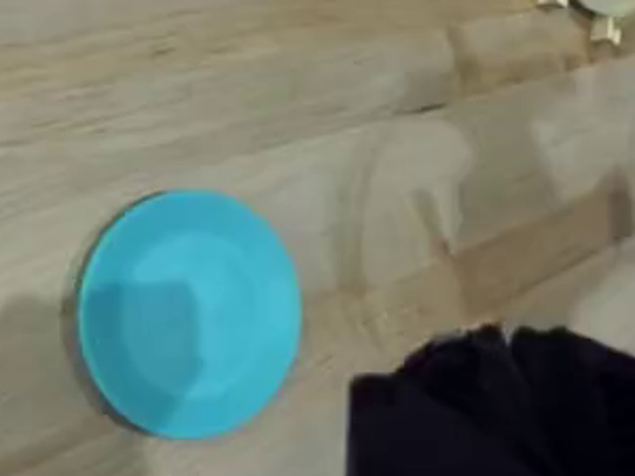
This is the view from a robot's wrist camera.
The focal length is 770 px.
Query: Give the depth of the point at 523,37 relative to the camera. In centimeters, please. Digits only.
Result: 53.9
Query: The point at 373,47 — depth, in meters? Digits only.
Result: 0.451
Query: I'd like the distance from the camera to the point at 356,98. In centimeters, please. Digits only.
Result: 44.0
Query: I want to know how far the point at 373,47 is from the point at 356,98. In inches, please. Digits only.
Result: 1.3
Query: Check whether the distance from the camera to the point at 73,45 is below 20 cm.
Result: No.
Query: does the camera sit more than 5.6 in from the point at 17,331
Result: Yes.
